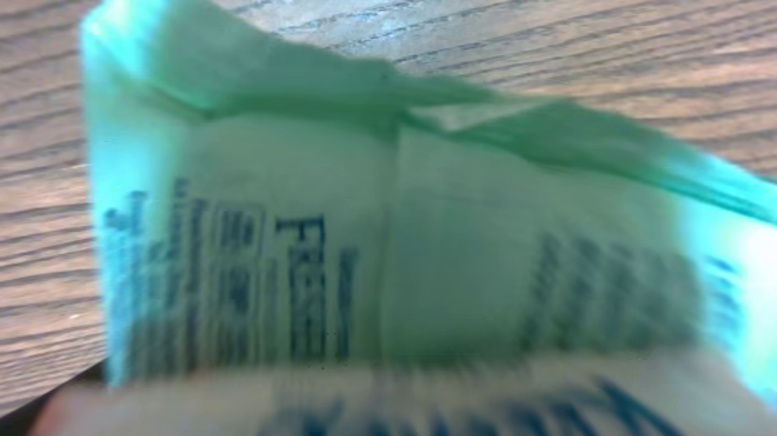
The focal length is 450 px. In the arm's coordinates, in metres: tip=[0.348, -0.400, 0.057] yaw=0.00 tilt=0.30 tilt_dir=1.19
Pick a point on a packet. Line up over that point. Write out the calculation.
Packet: at (365, 214)
Spot straight below the gripper: (374, 267)
Offset right in the picture ≈ -0.003 m
Offset up in the picture ≈ 0.017 m
Picture right, in the arm's axes = (cos(yaw), sin(yaw)) = (cos(0.00), sin(0.00)) = (1.000, 0.000)
Picture up, in the arm's axes = (-sin(yaw), cos(yaw)) = (0.000, 1.000)
Move = offset right · picture right + offset up · picture up = -0.003 · (1.000, 0.000) + 0.017 · (0.000, 1.000) = (-0.003, 0.017) m
Target = tip + move = (0.348, -0.400) + (-0.003, 0.017) = (0.345, -0.383) m
Length of the move = √((-0.003)² + 0.017²) = 0.017 m
Lined up to begin with (within 0.02 m)? 0.017 < 0.02, so yes
